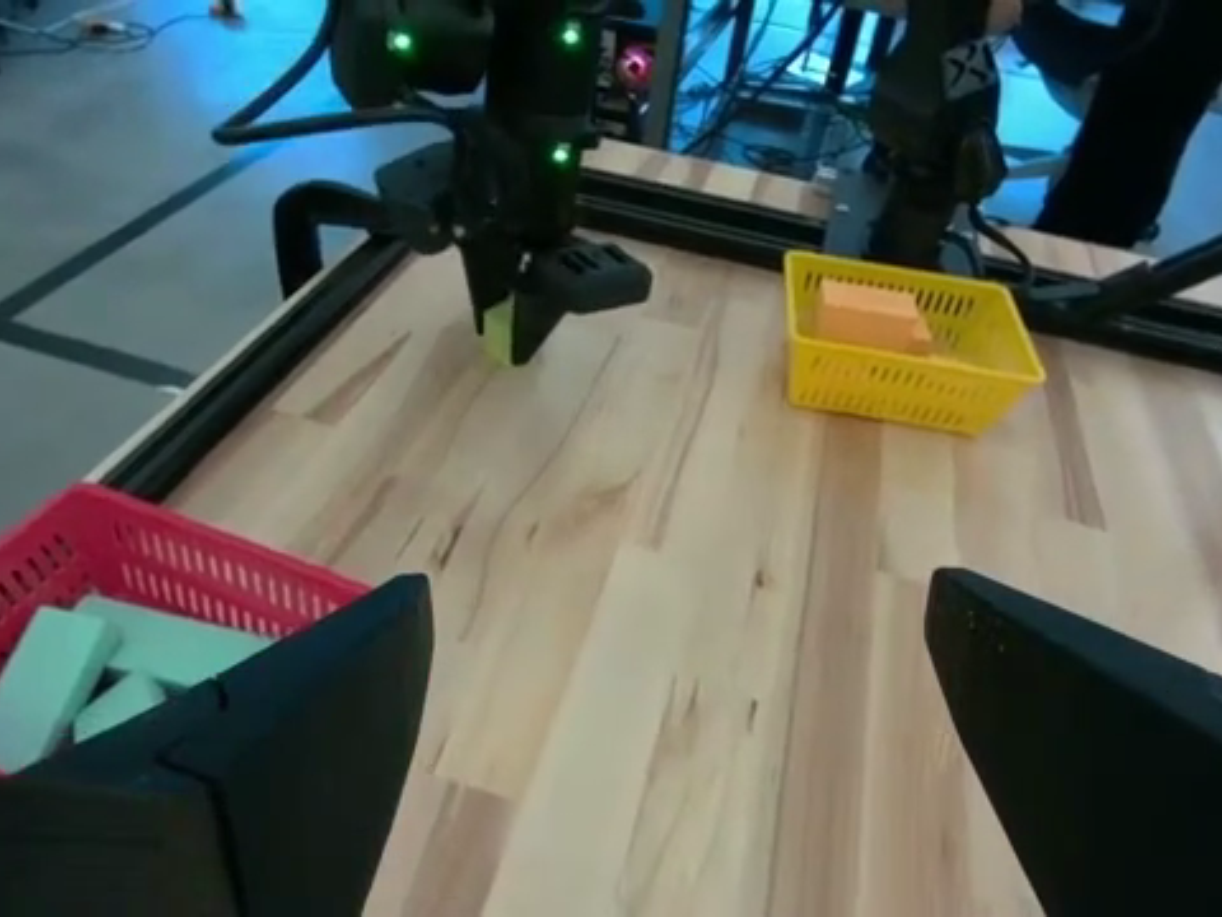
1. Suppose a light puff of air blows the small orange block located at column 869, row 317 slightly toward the camera's right. Do the small orange block located at column 869, row 317 and the green block located at column 67, row 645 end up closer together or further apart?
further apart
2. To make the green block located at column 67, row 645 as far from the camera as the small orange block located at column 869, row 317, which way would the green block located at column 67, row 645 need to move, toward the camera or away from the camera?
away from the camera
3. Panning a tight window horizontally from the green block located at column 67, row 645 toward the small orange block located at column 869, row 317: is that a pan to the right or left?
right
4. Comparing closeness to the camera, which of these claims is accurate: the green block located at column 67, row 645 is nearer or the small orange block located at column 869, row 317 is nearer?
the green block is nearer
5. Could the gripper sweep through the whole right half of the photo and hit the yellow bin located at column 955, row 390?
yes
